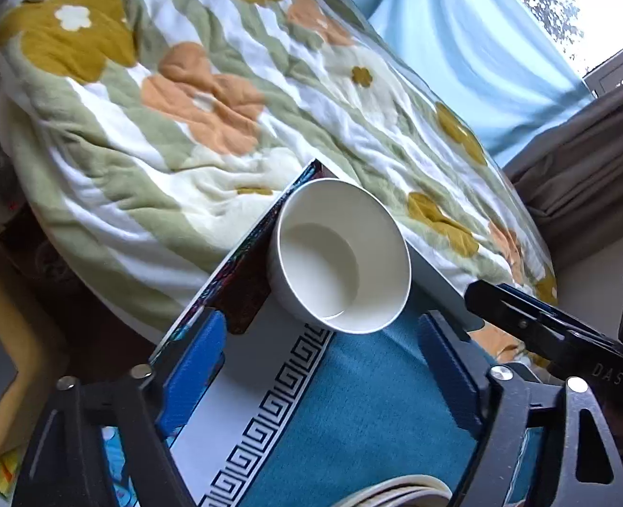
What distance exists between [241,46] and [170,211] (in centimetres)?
47.1

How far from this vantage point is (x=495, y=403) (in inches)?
2.48

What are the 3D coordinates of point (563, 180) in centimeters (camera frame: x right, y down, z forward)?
(120.8, -33.1, 98.9)

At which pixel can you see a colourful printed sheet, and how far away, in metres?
(245,278), 0.234 metres

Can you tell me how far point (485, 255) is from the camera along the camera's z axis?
28.08 inches

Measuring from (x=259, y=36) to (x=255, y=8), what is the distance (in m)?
0.125

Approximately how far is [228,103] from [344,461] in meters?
0.635

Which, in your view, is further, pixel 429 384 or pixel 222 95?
pixel 222 95

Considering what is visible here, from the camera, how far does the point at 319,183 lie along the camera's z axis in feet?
0.748

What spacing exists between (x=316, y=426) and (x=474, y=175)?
1000mm

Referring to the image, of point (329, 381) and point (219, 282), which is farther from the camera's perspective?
point (329, 381)

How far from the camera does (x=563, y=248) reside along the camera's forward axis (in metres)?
1.163

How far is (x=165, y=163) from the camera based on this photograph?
42.6 cm

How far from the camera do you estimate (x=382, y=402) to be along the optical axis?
10.25 inches

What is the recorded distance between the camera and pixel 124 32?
1.210 ft

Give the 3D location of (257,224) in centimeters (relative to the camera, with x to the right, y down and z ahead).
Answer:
(-3.9, -2.1, 20.9)

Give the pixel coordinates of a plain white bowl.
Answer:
(339, 256)

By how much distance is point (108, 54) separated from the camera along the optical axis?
1.110 feet

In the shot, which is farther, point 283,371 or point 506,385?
point 283,371
